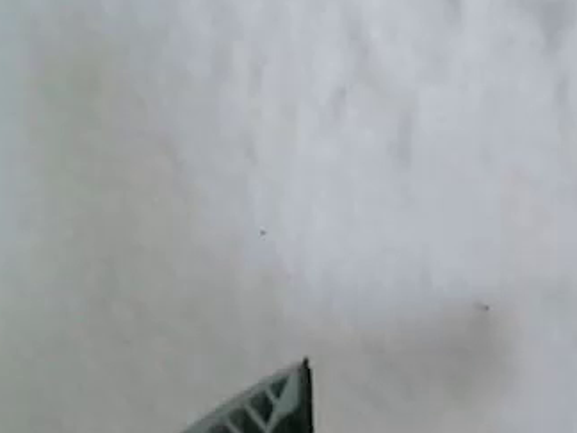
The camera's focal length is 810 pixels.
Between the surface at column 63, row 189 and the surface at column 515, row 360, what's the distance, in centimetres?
9.6 cm
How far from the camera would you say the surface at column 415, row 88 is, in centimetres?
14.6 cm
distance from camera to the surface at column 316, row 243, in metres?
0.151 m
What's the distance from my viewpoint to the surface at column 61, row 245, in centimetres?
16.8 cm
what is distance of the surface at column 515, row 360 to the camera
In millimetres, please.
139 mm
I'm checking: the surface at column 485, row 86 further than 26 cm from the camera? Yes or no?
no
